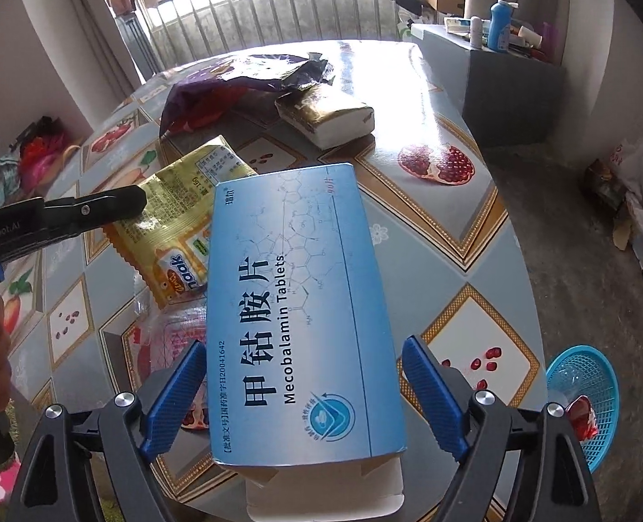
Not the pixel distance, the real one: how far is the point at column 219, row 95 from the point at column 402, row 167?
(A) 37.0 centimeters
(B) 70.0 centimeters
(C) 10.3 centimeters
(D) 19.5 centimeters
D
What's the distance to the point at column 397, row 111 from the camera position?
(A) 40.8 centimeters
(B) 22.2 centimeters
B
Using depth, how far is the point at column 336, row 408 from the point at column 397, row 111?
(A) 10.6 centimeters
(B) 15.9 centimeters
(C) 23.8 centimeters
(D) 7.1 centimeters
C
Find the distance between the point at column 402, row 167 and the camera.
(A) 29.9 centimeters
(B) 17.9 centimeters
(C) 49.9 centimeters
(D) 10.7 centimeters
B
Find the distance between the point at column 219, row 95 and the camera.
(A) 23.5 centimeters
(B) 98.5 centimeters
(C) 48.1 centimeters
A
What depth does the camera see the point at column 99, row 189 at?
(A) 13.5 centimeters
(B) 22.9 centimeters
B
